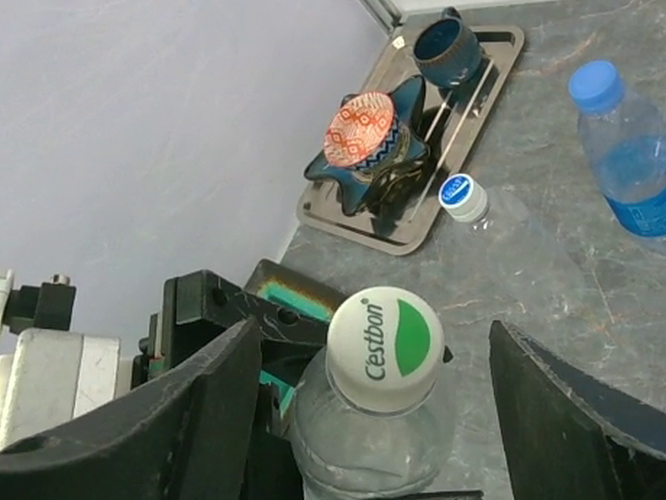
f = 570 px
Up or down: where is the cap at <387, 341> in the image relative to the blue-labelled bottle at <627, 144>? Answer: down
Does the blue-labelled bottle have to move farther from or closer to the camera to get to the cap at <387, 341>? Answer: closer
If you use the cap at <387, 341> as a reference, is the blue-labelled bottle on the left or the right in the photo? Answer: right
